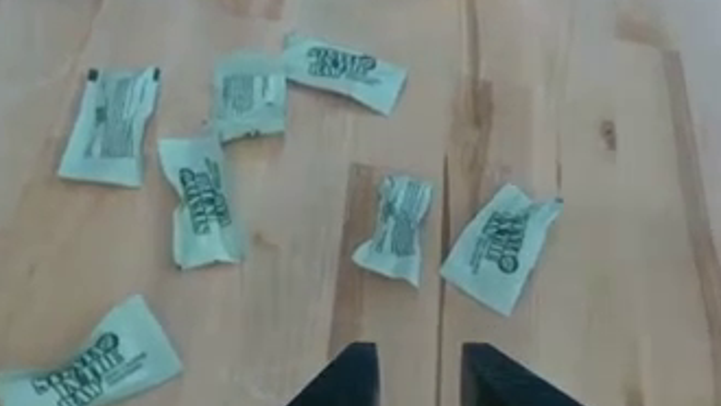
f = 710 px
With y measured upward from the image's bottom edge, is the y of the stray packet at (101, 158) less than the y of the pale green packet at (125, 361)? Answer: no
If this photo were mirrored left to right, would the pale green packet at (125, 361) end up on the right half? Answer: yes
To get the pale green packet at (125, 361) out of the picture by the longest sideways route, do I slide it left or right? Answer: right
